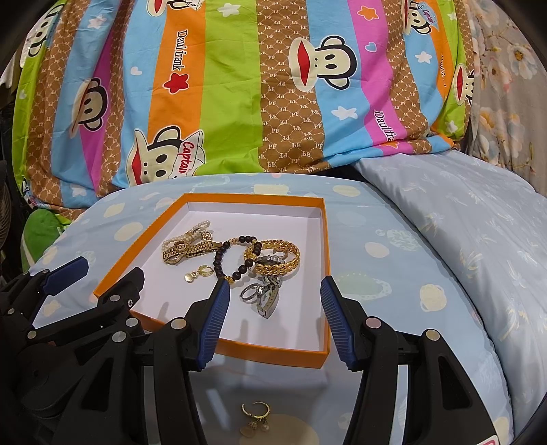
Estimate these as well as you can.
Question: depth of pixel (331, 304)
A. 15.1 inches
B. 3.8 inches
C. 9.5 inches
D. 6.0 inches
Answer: B

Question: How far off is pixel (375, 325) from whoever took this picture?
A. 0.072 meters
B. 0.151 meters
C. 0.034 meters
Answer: A

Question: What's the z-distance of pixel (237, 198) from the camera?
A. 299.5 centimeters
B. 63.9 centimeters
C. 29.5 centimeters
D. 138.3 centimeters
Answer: C

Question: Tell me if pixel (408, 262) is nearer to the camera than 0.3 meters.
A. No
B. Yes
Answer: B

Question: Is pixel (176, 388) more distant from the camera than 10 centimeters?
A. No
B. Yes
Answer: A

